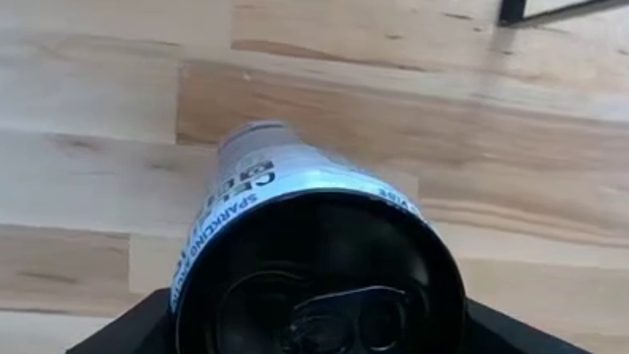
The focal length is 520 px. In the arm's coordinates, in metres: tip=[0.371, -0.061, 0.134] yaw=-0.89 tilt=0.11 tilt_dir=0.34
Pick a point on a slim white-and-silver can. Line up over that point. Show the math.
Slim white-and-silver can: pixel (315, 315)
Spot straight below the gripper: (331, 315)
Offset right in the picture ≈ -0.005 m
Offset up in the picture ≈ 0.007 m
Picture right, in the arm's axes = (cos(yaw), sin(yaw)) = (cos(-0.89), sin(-0.89)) = (0.629, -0.777)
Picture up, in the arm's axes = (-sin(yaw), cos(yaw)) = (0.777, 0.629)
Move = offset right × picture right + offset up × picture up = -0.005 × (0.629, -0.777) + 0.007 × (0.777, 0.629) = (0.002, 0.008) m
Target = tip + move = (0.371, -0.061) + (0.002, 0.008) = (0.373, -0.053) m
Length of the move = √(0.002² + 0.008²) = 0.008 m
Already lined up (within 0.02 m)? 0.008 < 0.02, so yes
